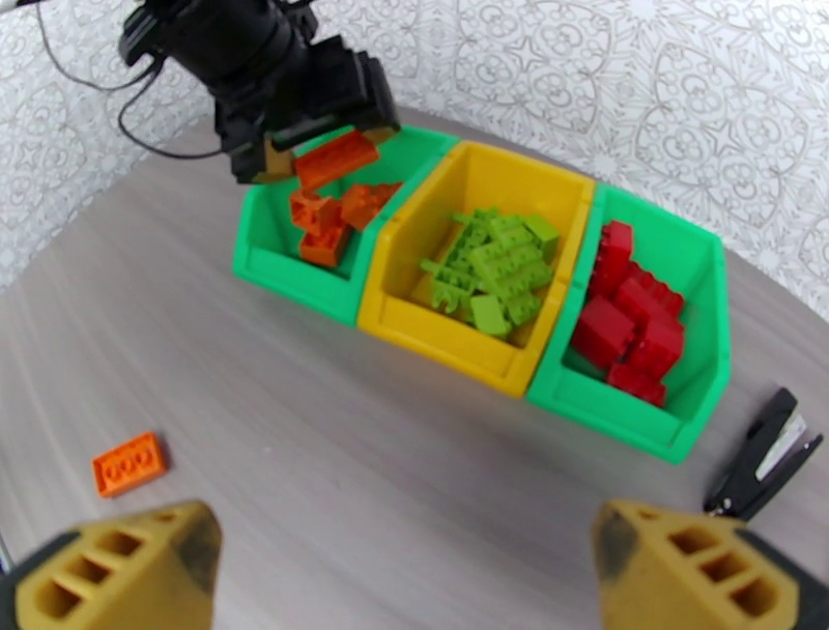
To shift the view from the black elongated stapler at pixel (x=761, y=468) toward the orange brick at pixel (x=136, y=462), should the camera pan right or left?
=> Left
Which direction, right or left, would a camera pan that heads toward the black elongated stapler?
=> Right
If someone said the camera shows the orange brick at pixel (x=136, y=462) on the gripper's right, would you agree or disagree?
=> Disagree
